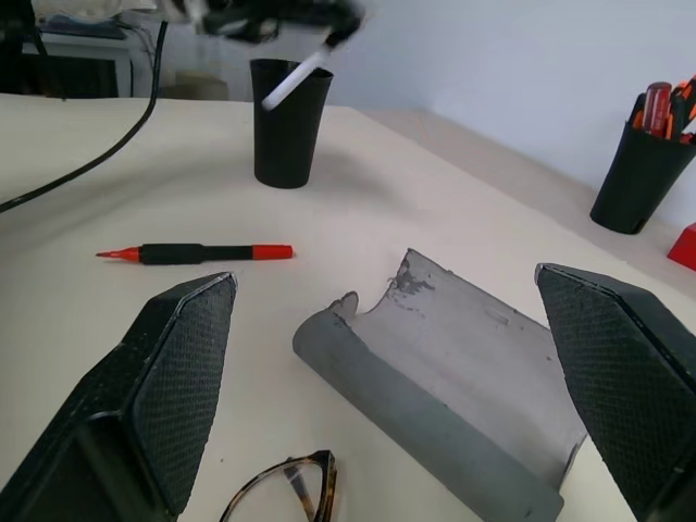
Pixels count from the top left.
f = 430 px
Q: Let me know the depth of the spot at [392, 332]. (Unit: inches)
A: around 11.2 inches
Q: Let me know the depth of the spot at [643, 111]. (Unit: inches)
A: around 18.8 inches
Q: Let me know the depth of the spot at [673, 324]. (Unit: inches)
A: around 2.6 inches
